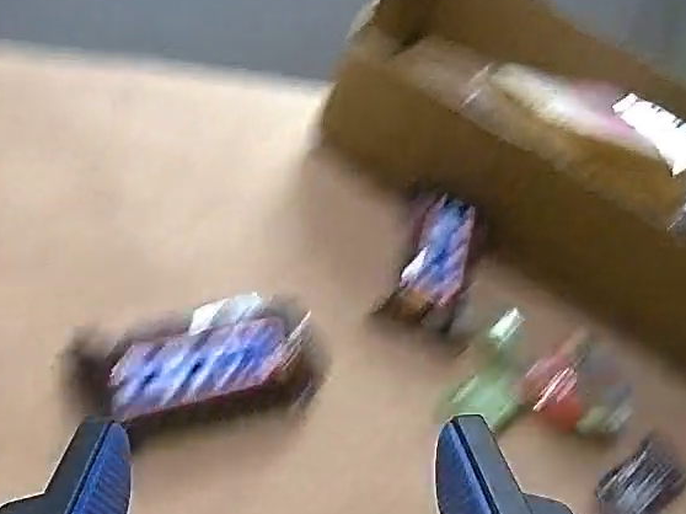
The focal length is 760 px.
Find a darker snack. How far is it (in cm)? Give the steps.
Location: (236, 355)
Endpoints: (183, 315), (207, 419)
Apparent size = sqrt((207 - 183)^2 + (419 - 315)^2) = 107 px
Physical size ≈ 3.4 cm
Depth = focal length * physical size / apparent size = 760 * 3.4 / 107 = 24.1 cm
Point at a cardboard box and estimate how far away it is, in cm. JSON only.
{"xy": [448, 17], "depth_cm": 43.9}
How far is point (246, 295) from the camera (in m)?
0.27
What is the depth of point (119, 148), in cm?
30.5
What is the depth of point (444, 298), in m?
0.28
